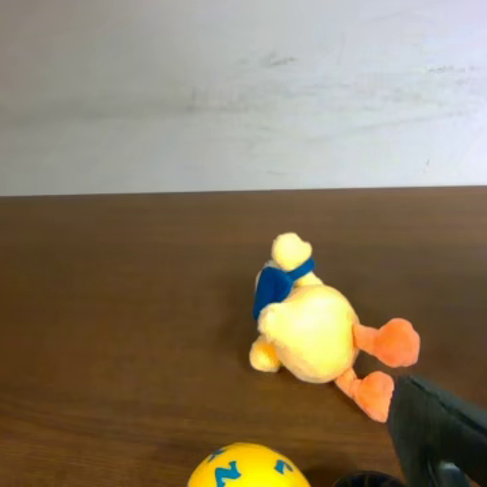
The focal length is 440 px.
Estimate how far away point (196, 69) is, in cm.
56.7
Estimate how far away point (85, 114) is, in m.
0.633
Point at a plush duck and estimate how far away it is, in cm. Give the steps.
Pixel: (311, 340)
Edge pixels: (256, 293), (413, 363)
Size in the image = sqrt((413 - 256)^2 + (363 - 293)^2) = 172 px
Actual size ≈ 12.1 cm
Depth = focal length * actual size / size in the image = 440 * 12.1 / 172 = 31.0 cm
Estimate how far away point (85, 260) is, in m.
0.514
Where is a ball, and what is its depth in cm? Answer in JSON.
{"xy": [245, 466], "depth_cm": 19.9}
